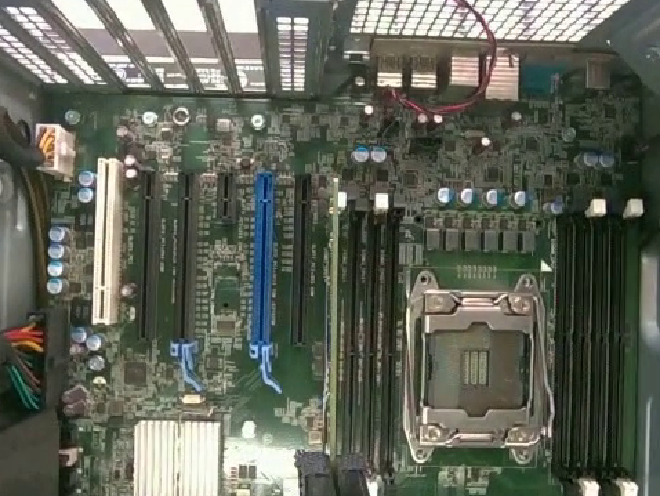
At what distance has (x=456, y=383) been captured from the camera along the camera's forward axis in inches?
11.67

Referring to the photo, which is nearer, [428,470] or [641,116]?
[428,470]

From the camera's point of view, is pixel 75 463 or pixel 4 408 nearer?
pixel 4 408

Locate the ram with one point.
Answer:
(333, 329)

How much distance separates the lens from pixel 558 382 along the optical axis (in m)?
0.299

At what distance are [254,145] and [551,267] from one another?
177mm

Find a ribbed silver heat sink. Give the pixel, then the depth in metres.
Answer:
(180, 463), 0.277 metres

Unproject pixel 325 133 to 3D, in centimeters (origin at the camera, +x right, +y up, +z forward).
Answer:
(-0.3, 6.3, 30.2)

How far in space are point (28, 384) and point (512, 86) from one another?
0.281m

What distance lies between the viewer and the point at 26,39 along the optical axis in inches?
8.91

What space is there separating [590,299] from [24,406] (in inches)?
11.90

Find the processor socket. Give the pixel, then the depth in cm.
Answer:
(472, 364), 29.8 cm

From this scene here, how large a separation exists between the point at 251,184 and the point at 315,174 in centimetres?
3.5

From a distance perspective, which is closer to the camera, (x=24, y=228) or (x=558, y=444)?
(x=24, y=228)

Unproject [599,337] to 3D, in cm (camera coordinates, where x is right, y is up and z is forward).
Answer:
(14.8, -4.9, 30.2)

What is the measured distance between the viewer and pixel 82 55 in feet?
0.806

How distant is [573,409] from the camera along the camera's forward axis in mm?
300

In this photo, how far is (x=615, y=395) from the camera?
300mm

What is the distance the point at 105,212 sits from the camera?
0.278 m

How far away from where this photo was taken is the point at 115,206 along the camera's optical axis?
0.919 feet
